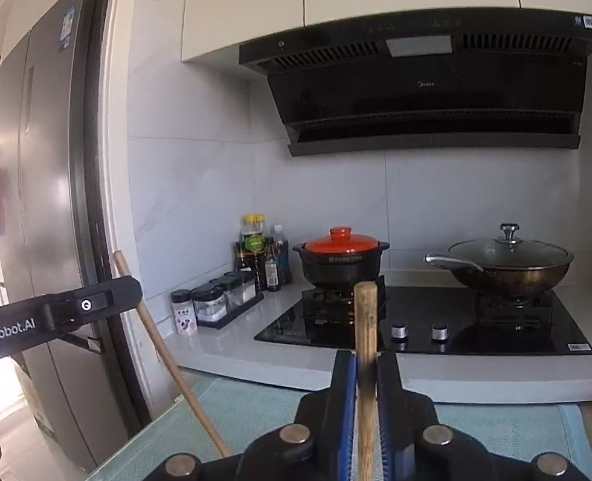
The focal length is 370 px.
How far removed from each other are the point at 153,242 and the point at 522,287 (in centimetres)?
85.4

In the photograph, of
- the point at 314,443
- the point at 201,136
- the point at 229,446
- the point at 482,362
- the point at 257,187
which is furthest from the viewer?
the point at 257,187

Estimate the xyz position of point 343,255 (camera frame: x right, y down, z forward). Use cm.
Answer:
(11.0, 3.6, 86.1)

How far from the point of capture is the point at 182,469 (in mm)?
66

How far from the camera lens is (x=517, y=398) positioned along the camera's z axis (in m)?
0.513

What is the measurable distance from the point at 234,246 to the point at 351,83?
62.0 cm

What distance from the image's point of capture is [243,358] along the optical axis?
0.748 meters

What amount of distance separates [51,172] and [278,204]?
0.764 metres

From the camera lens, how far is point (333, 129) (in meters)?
1.072

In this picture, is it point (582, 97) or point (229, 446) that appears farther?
point (582, 97)

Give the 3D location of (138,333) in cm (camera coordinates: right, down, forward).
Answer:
(-38.3, 21.1, 81.4)

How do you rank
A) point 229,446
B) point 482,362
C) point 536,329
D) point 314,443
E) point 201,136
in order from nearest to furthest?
point 314,443
point 229,446
point 482,362
point 536,329
point 201,136

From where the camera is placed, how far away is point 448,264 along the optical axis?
59.0 centimetres

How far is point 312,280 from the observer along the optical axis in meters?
0.933

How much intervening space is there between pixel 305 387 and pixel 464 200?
28.46 inches

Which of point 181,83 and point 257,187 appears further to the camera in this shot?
point 257,187

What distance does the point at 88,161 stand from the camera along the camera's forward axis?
75.0cm

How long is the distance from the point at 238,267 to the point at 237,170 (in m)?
0.320

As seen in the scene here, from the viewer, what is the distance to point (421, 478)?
63 mm

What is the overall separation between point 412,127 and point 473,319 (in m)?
0.552

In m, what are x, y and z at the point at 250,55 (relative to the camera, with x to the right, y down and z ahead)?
(-0.130, -0.459, 0.844)

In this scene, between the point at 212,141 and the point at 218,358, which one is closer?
the point at 218,358

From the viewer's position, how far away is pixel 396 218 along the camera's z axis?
112.7 cm
